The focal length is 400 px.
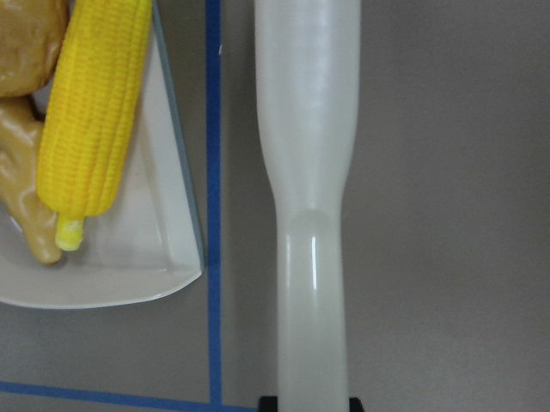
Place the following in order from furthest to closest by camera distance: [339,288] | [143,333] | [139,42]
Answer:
[143,333] → [139,42] → [339,288]

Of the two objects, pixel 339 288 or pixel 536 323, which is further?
pixel 536 323

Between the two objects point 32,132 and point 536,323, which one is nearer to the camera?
point 32,132

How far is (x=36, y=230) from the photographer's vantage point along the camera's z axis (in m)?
0.272

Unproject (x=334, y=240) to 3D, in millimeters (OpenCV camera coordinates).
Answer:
(20, 12, 136)

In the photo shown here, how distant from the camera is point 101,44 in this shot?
8.85 inches

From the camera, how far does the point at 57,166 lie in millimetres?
244

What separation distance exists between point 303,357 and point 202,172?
182mm

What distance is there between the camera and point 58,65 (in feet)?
0.762

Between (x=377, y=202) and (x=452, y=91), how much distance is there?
84 millimetres

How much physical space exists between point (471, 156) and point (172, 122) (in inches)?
7.89

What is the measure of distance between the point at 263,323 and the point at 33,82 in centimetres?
22.4

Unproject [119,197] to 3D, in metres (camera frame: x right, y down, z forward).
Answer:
(-0.115, -0.005, 0.292)

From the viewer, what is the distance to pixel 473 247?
27.1 cm

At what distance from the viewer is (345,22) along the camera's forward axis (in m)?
0.142

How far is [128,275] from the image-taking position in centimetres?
30.1

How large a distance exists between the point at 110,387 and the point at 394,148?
0.298 m

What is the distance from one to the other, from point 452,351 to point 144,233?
0.241m

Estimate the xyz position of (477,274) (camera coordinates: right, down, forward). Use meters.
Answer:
(0.139, 0.048, 0.274)

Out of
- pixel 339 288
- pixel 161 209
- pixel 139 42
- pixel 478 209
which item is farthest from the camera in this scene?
pixel 161 209

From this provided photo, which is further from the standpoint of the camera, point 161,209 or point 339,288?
point 161,209

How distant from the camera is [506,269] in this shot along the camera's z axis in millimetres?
271

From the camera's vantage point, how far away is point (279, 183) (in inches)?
5.47
